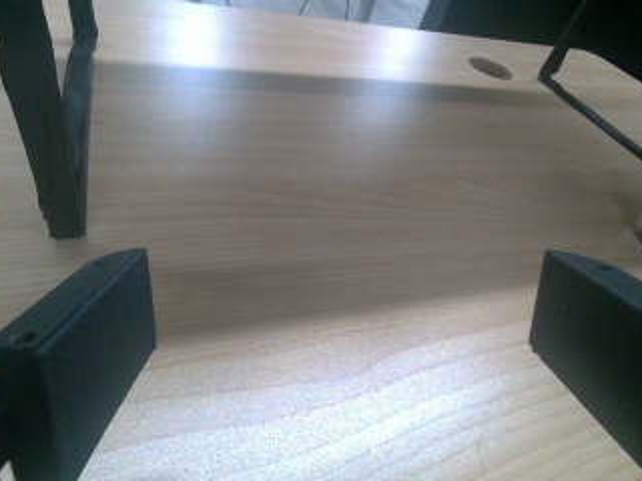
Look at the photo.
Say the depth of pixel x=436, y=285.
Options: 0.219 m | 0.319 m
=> 0.219 m
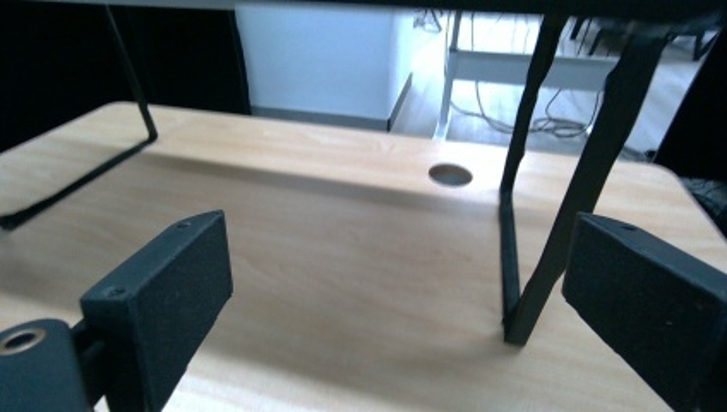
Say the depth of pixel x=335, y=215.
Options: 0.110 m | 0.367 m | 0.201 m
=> 0.367 m
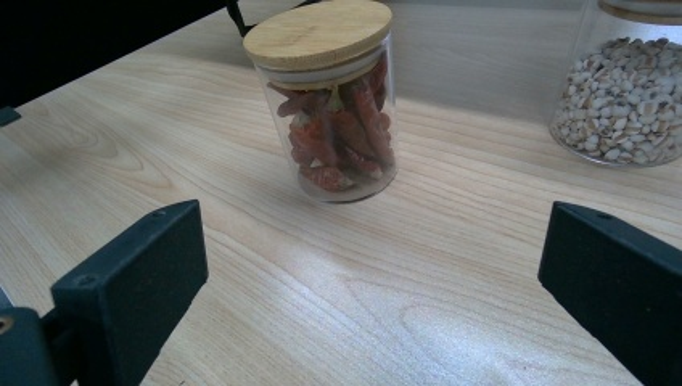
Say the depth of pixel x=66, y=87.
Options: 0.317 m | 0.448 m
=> 0.448 m
